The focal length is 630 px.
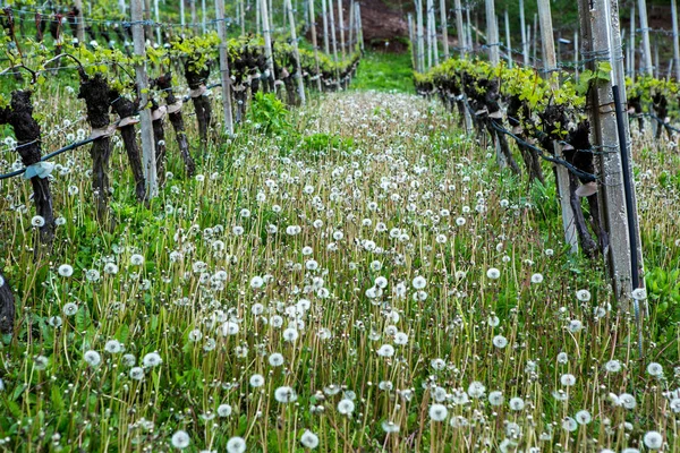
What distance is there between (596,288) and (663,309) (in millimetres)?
426

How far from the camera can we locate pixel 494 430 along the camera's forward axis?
109 inches

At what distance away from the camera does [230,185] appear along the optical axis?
6211 mm

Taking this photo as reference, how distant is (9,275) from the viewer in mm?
3883

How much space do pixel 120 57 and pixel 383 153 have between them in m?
3.87

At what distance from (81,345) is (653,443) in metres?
2.71

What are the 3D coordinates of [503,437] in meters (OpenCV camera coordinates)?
(0.72, 0.93, 2.77)

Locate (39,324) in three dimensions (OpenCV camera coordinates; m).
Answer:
(-1.67, 0.54, 3.49)

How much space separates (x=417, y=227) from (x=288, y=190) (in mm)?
1512

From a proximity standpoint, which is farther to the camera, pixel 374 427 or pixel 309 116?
pixel 309 116

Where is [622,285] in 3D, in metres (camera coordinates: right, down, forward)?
(1.78, 0.38, 3.97)

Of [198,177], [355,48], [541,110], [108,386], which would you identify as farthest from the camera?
[355,48]

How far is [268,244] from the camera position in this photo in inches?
172

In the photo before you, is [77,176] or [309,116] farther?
[309,116]

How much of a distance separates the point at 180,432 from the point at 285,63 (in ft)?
42.8

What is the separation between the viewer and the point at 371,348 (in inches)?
121

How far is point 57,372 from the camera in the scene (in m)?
3.03

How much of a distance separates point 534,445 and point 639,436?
0.44 meters

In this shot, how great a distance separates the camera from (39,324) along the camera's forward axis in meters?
3.49

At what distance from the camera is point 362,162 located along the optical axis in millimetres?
7371

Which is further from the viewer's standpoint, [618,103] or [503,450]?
[618,103]

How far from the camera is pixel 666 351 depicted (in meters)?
3.69

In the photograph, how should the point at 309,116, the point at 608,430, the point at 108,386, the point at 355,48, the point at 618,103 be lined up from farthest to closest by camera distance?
the point at 355,48
the point at 309,116
the point at 618,103
the point at 108,386
the point at 608,430
